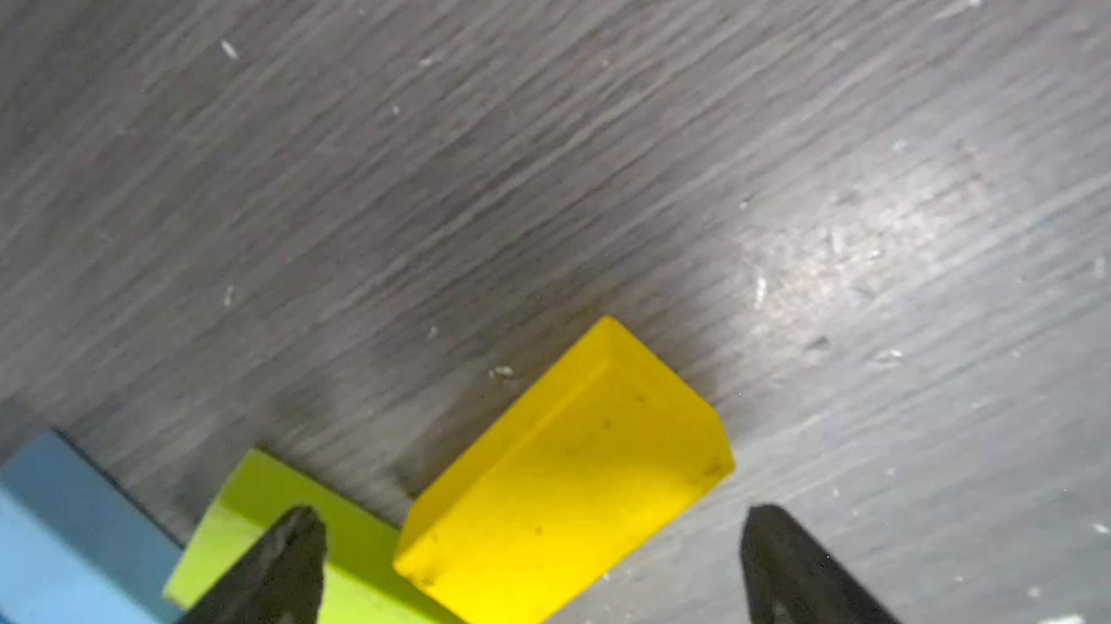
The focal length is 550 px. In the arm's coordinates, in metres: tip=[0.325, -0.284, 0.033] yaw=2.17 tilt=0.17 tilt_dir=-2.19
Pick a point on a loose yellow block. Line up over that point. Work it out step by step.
Loose yellow block: at (566, 483)
Where the gripper would land: (523, 534)
Error right in the image: about 0.007 m
Error up in the image: about 0.011 m
Image right, in the arm's axes = (cos(yaw), sin(yaw)) = (cos(2.17), sin(2.17)) = (-0.564, 0.826)
Image up, in the arm's axes = (-sin(yaw), cos(yaw)) = (-0.826, -0.564)
Move = error right * image right + error up * image up = 0.007 * (-0.564, 0.826) + 0.011 * (-0.826, -0.564) = (-0.013, 0.000) m
Goal = tip + move = (0.325, -0.284) + (-0.013, 0.000) = (0.312, -0.284) m
Length of the move = sqrt((-0.013)^2 + 0.000^2) = 0.013 m
Lined up before moving (within 0.02 m)? 0.013 < 0.02, so yes
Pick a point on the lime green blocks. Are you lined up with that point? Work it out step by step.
Lime green blocks: at (336, 575)
Where the gripper would land: (523, 534)
Error right in the image: about -0.035 m
Error up in the image: about -0.012 m
Image right, in the arm's axes = (cos(yaw), sin(yaw)) = (cos(2.17), sin(2.17)) = (-0.564, 0.826)
Image up, in the arm's axes = (-sin(yaw), cos(yaw)) = (-0.826, -0.564)
Move = error right * image right + error up * image up = -0.035 * (-0.564, 0.826) + (-0.012) * (-0.826, -0.564) = (0.030, -0.022) m
Goal = tip + move = (0.325, -0.284) + (0.030, -0.022) = (0.355, -0.306) m
Length of the move = sqrt(0.030^2 + (-0.022)^2) = 0.037 m
Lined up (within 0.02 m)? 0.037 >= 0.02, so no
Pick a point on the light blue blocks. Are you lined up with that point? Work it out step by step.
Light blue blocks: at (37, 552)
Where the gripper would land: (523, 534)
Error right in the image: about -0.094 m
Error up in the image: about -0.011 m
Image right, in the arm's axes = (cos(yaw), sin(yaw)) = (cos(2.17), sin(2.17)) = (-0.564, 0.826)
Image up, in the arm's axes = (-sin(yaw), cos(yaw)) = (-0.826, -0.564)
Move = error right * image right + error up * image up = -0.094 * (-0.564, 0.826) + (-0.011) * (-0.826, -0.564) = (0.062, -0.071) m
Goal = tip + move = (0.325, -0.284) + (0.062, -0.071) = (0.387, -0.355) m
Length of the move = sqrt(0.062^2 + (-0.071)^2) = 0.094 m
Lined up (within 0.02 m)? 0.094 >= 0.02, so no
